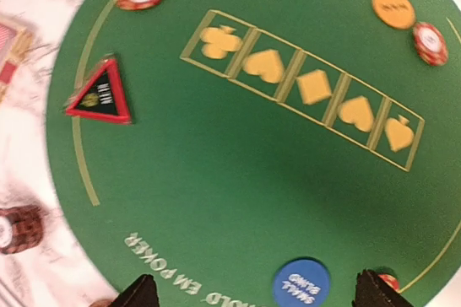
Q1. To put the triangular button at (x=99, y=100) dead centre, is aiming the camera a bit more to the right the correct fix?
A1. no

Q2. If fog creeps into the image from the top edge, which of the blue button at (x=301, y=283) or the triangular button at (x=99, y=100) is swallowed first?
A2. the triangular button

Q3. If you packed items into a bag while scanning the picture left to right, would the triangular button at (x=99, y=100) go in after the blue button at (x=301, y=283)?
A3. no

Q4. To slide the blue button at (x=301, y=283) away from the centre of the photo, which side of it should you push on, left or right?
A4. left

